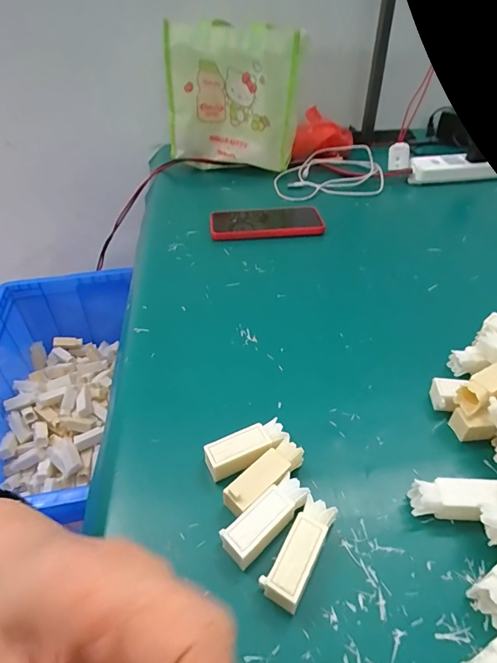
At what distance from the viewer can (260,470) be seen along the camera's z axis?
273mm

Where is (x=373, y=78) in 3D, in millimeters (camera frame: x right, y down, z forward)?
(253, -511, 807)

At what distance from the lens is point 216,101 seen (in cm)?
71.0

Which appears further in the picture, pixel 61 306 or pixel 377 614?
pixel 61 306

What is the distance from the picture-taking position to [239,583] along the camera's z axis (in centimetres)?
23.9

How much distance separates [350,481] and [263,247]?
0.350 metres

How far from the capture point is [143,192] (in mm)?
824

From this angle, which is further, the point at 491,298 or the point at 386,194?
the point at 386,194

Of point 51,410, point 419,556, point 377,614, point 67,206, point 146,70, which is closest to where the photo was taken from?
point 377,614

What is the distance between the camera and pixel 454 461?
300 mm

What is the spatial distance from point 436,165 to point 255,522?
696 mm

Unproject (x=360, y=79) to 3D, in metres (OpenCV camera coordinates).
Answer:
(0.247, -0.552, 0.875)

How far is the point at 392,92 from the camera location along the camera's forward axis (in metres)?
0.850

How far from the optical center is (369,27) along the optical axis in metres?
0.812

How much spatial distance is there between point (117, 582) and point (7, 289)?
0.880 m

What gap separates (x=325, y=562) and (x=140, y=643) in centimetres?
17.9

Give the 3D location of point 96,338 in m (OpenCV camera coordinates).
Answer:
(-0.359, 0.016, 0.942)

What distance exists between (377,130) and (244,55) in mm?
394

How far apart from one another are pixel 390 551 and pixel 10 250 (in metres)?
1.234

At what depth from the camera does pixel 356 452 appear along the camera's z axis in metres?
0.305

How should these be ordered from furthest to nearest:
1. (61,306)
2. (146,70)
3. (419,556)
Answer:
1. (61,306)
2. (146,70)
3. (419,556)

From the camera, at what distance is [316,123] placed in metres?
0.789
